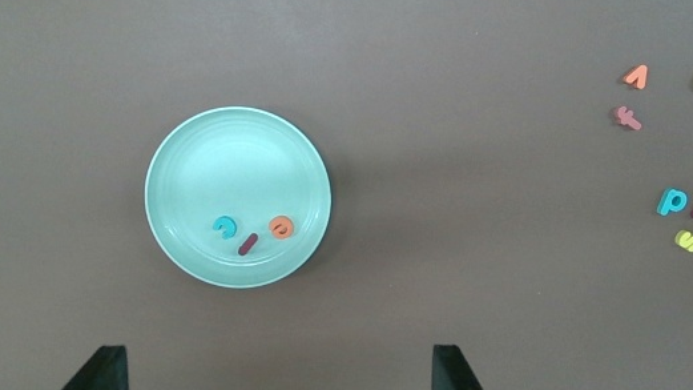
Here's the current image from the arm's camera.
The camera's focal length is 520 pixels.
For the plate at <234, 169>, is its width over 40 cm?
no
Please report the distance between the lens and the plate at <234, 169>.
The plate at <234, 169> sits about 56.4 cm away.
